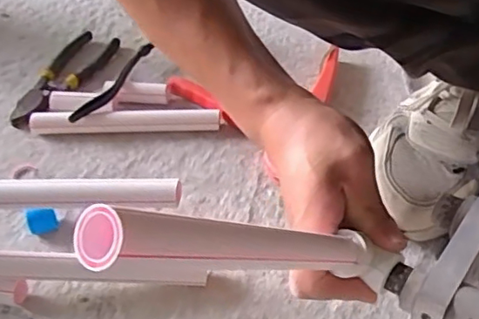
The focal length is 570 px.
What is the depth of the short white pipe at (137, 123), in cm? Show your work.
Edges: (28, 123), (222, 119)
Physical size ≈ 18.4 cm
Apparent size = √((222 − 28)² + (123 − 119)²) = 194 px
Distance = focal length × physical size ÷ apparent size = 570 × 18.4 ÷ 194 = 54.1 cm
